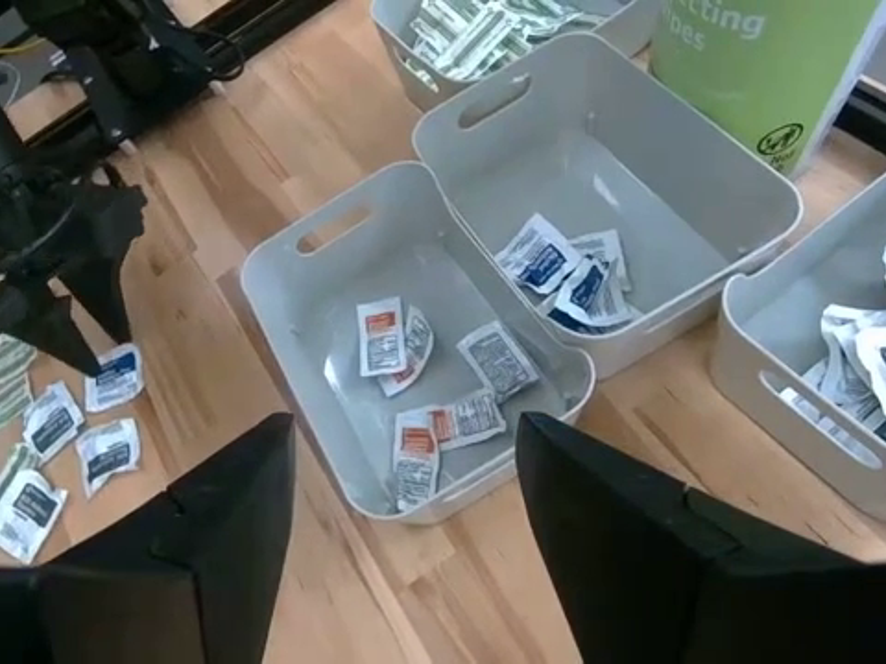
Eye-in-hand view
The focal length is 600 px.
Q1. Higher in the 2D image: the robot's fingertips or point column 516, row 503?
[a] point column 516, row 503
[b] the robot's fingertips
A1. b

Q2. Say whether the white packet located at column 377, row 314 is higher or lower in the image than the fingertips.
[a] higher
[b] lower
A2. a

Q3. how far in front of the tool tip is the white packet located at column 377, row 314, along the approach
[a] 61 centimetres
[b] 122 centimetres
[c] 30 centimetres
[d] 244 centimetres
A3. c

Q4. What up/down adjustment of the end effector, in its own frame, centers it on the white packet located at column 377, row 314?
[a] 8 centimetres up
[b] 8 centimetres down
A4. b

